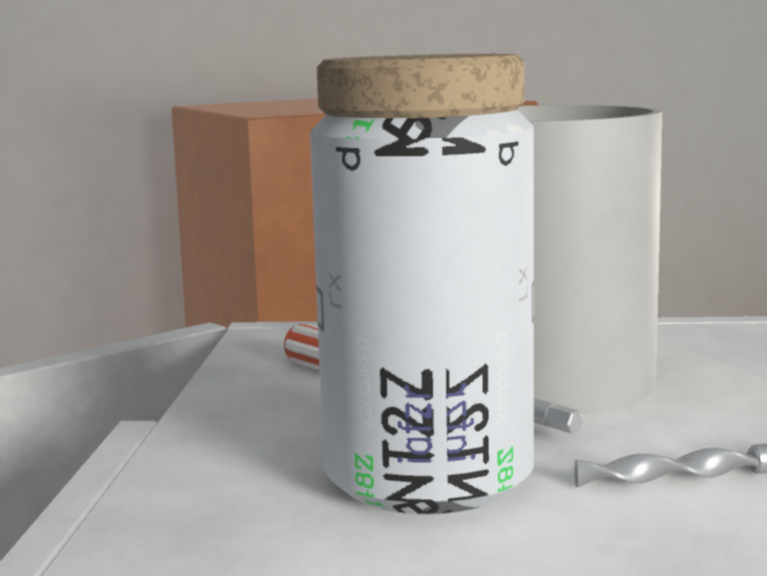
Tell me the distance between the camera and the jar near column 425, row 278.
31.1 centimeters

Estimate the distance that separates the point at column 737, row 448 and the point at column 553, row 461.
6.0 centimeters

Is the point at column 372, row 512 nearer to the point the photo was taken from than the point at column 11, row 194?
yes

